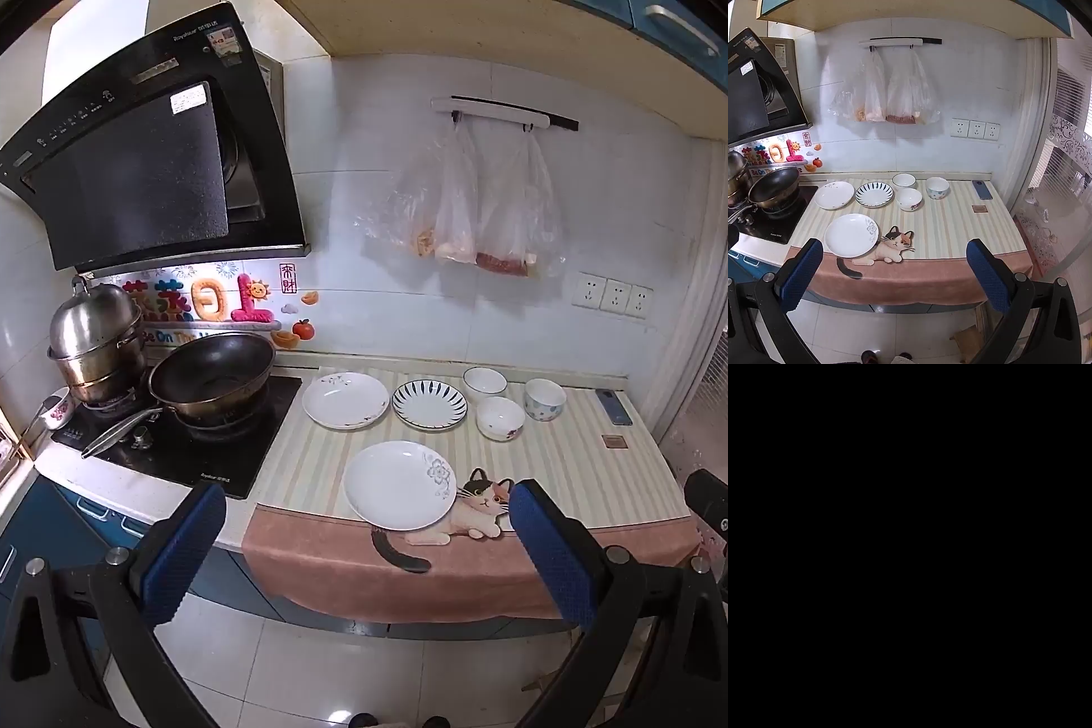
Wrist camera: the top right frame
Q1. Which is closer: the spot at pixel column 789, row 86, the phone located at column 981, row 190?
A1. the spot at pixel column 789, row 86

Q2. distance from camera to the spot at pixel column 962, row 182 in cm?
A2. roughly 91.9 centimetres

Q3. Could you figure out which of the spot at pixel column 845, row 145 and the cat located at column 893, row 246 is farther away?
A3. the spot at pixel column 845, row 145

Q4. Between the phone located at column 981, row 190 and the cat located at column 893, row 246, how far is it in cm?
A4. roughly 56.0 centimetres

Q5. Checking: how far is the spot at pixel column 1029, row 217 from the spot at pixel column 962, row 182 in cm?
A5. roughly 41.9 centimetres

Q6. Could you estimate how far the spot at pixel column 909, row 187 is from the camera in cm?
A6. roughly 78.8 centimetres

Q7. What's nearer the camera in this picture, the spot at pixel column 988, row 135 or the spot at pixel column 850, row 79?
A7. the spot at pixel column 850, row 79

